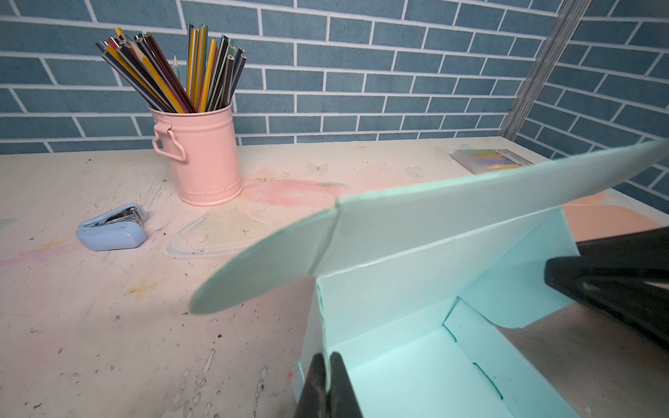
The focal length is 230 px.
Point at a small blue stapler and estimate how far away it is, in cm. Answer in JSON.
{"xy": [115, 231], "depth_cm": 25.4}
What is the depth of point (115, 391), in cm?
17.0
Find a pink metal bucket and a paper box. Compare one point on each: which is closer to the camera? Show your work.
Pink metal bucket: at (196, 137), depth ≈ 28.2 cm
Paper box: at (423, 260), depth ≈ 11.5 cm
Compare the depths: 11.5 < 28.2
Closer: paper box
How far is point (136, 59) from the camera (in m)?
0.228
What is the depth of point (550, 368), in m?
0.204
